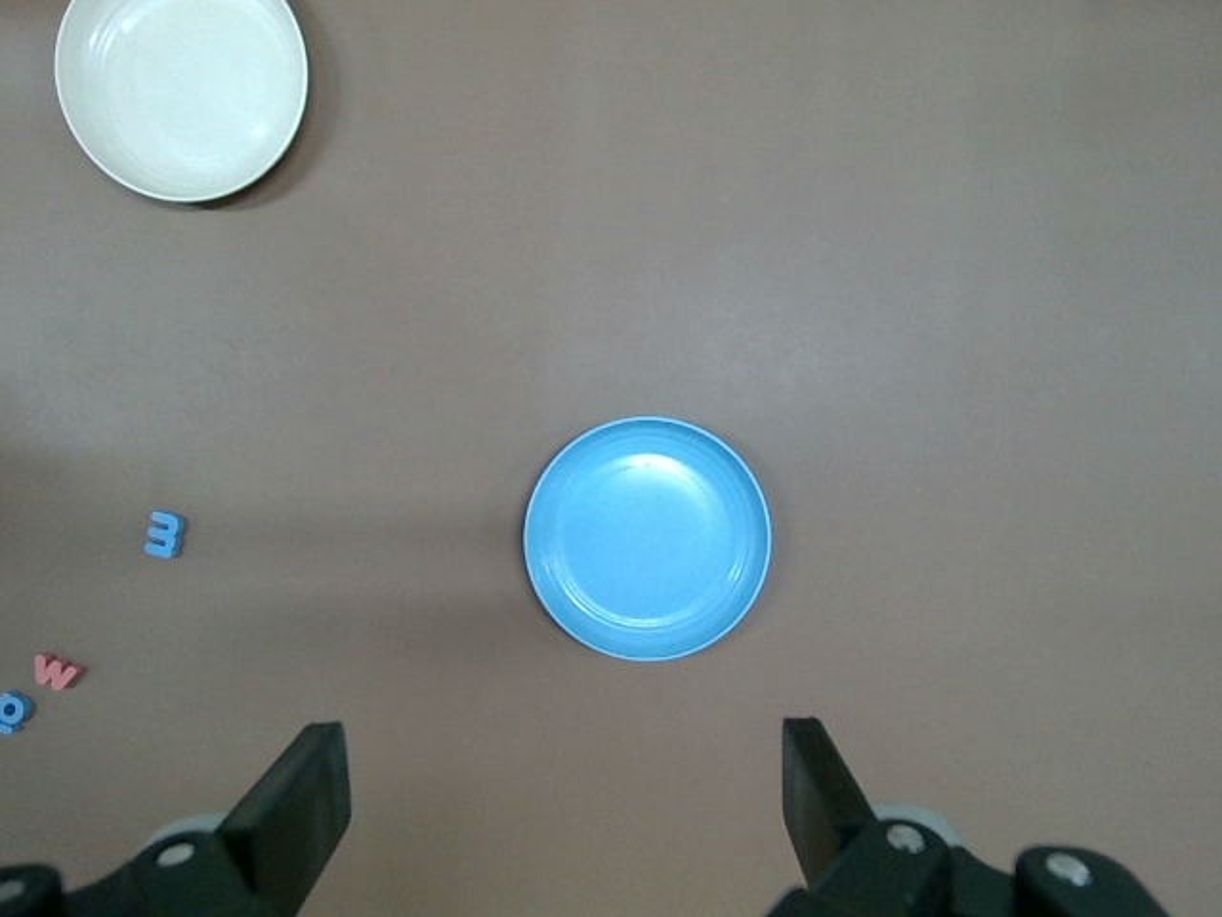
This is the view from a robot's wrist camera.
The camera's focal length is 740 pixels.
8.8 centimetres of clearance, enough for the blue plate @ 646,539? no
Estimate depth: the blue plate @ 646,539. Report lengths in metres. 0.606 metres
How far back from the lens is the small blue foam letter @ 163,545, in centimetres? 61.1 centimetres
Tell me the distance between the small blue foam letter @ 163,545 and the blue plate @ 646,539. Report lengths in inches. 15.8 inches
